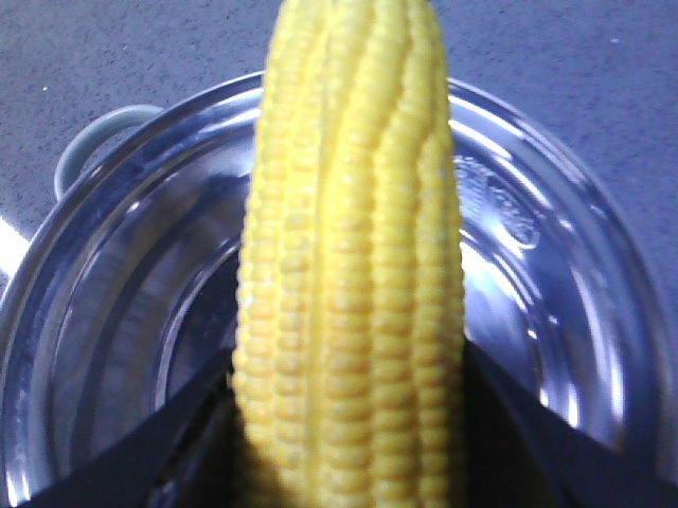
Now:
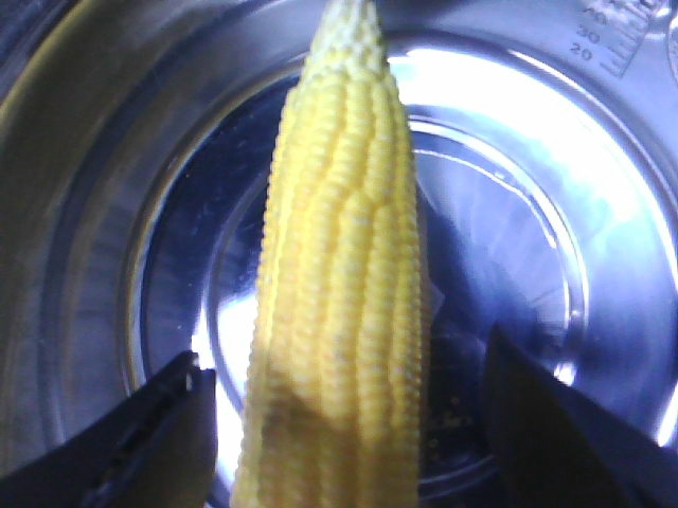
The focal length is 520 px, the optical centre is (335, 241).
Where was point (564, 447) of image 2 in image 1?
on the gripper
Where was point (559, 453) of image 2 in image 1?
on the gripper
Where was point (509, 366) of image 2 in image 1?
on the gripper
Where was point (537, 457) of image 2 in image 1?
on the gripper
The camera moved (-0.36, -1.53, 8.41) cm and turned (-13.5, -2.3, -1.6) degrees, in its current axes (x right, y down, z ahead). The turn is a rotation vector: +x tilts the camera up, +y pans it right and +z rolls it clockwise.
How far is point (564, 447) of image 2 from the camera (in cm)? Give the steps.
Same point in image 1: it moves with the camera, so can't triangulate
Depth by eye ≈ 7.8 cm
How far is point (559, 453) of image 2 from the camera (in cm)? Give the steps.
Same point in image 1: it moves with the camera, so can't triangulate
Depth by eye ≈ 8.0 cm
